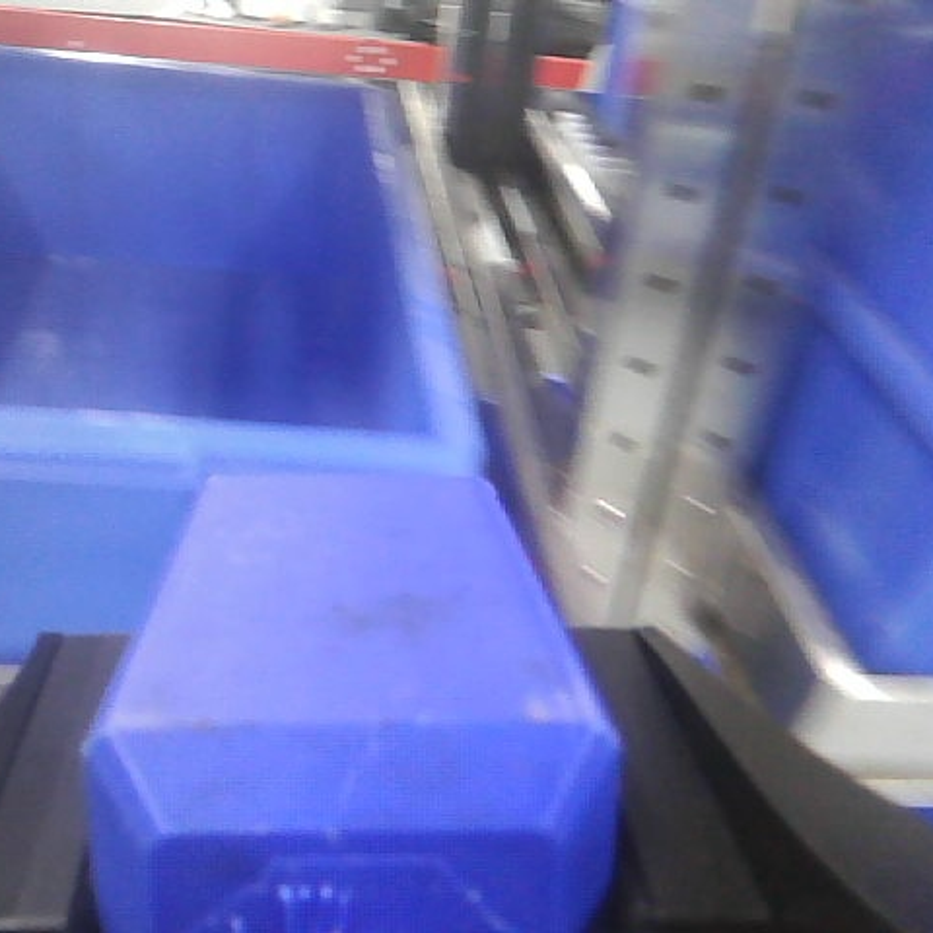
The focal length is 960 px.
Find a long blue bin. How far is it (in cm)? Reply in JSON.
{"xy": [863, 477], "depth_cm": 49.9}
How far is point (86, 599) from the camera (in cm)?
44.1
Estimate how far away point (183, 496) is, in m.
0.40
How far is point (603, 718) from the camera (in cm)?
7.2
